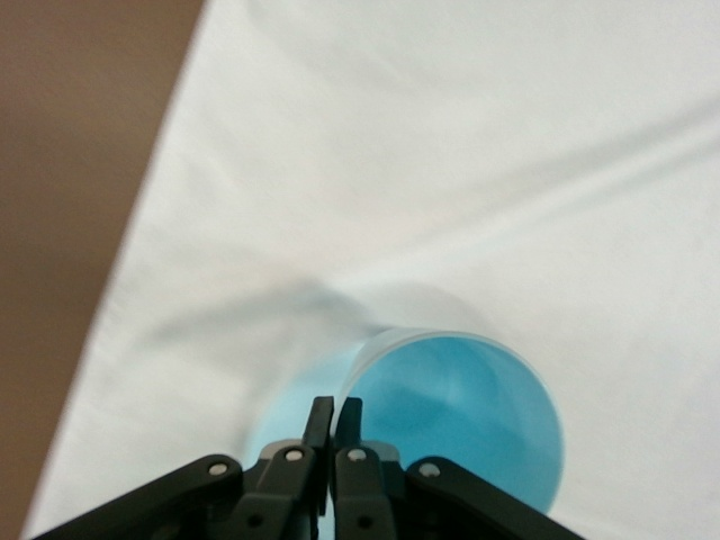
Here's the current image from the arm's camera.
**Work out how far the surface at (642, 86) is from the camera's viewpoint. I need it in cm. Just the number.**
27.2

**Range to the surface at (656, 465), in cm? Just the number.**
30.9

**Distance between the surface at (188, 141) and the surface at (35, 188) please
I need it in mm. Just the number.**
90

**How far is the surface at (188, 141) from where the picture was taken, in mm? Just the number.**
251

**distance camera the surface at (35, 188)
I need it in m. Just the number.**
0.246

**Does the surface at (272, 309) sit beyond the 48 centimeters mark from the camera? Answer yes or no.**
no

